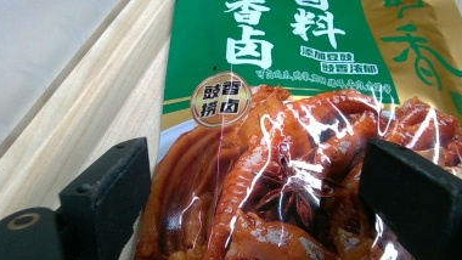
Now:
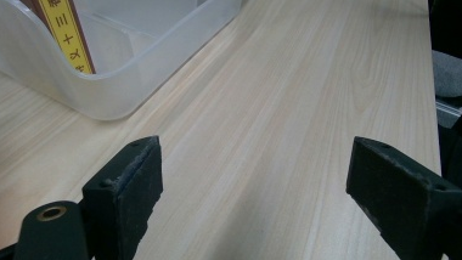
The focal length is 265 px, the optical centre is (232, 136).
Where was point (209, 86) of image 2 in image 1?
[149, 77]
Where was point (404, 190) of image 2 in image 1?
on the gripper
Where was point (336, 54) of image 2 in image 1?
out of view
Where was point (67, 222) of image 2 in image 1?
on the gripper
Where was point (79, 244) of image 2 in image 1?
on the gripper
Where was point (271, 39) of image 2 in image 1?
out of view
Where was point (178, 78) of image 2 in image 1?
[88, 66]
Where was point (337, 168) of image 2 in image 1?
hidden
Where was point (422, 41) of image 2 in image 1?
out of view
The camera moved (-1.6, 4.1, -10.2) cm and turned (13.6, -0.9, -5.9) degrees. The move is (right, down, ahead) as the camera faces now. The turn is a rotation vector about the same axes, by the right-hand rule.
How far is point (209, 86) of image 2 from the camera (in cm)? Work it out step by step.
Match in image 1: (149, 77)
Lens distortion: small
Without the rotation = (149, 77) rotated by (-13.6, 0.9, 5.9) degrees = (159, 133)
Disparity in x = 159 - 209 = -50 px
Pixels from centre = 159 - 232 = -73 px
Depth = (focal length * move right - pixels from centre * move ahead) / disparity = (265 * (-1.6) - (-73) * (-10.2)) / (-50) = (-424 - 744.6) / (-50) = -1168.6 / (-50) = 23.4 cm
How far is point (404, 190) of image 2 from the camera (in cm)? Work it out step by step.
Match in image 1: it moves with the camera, so can't triangulate
Estimated depth: about 7.1 cm
